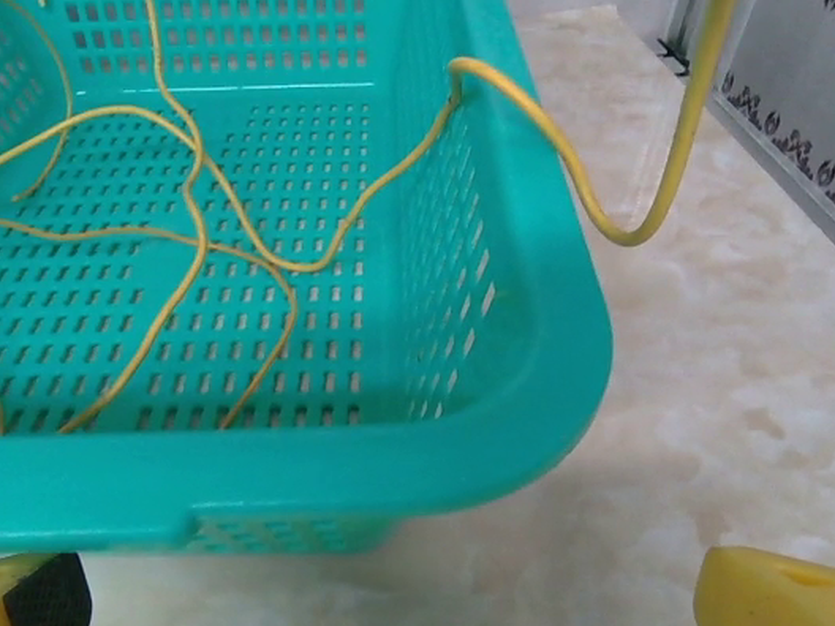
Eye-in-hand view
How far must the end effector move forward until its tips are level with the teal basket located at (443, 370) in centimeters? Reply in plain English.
Along where the gripper points, the separation between its tips and the teal basket is 7 cm.
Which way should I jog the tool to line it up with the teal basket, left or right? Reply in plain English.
The teal basket is positioned to the gripper's right.
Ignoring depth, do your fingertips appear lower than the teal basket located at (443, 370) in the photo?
Yes.
